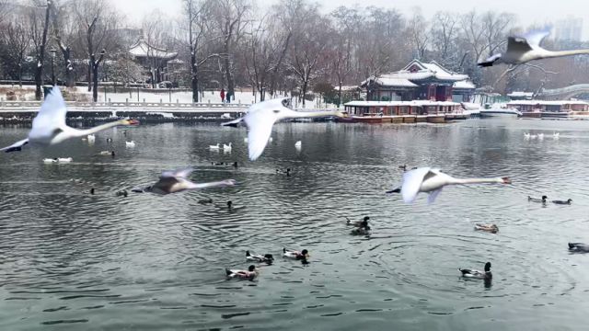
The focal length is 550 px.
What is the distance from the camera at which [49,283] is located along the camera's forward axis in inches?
669

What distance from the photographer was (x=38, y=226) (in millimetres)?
22969

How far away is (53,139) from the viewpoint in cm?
567

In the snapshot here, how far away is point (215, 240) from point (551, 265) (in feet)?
40.9

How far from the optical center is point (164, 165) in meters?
38.7

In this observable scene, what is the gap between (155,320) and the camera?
49.1 ft

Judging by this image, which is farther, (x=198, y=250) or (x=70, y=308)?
(x=198, y=250)

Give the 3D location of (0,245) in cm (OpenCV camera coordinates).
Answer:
(-1104, 299, 2052)

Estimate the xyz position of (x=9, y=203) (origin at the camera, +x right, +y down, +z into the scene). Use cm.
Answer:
(-1396, 187, 2678)

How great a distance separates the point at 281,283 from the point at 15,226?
492 inches

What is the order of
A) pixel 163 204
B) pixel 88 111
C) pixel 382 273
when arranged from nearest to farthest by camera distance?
pixel 382 273, pixel 163 204, pixel 88 111

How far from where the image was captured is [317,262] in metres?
19.4

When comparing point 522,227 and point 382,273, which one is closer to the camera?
point 382,273

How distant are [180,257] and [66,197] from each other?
1203 cm

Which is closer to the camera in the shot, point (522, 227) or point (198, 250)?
point (198, 250)

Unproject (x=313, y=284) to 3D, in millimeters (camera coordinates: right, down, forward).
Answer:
(606, 3831, 17562)

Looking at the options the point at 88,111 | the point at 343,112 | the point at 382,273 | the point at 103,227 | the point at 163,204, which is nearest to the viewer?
the point at 343,112

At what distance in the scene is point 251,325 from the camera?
1492cm

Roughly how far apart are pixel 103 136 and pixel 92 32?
30.1 m

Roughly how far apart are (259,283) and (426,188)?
12259 millimetres

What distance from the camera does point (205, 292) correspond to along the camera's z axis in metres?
16.7

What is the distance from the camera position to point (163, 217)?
24.9 meters

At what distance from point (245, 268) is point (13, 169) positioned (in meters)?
23.4
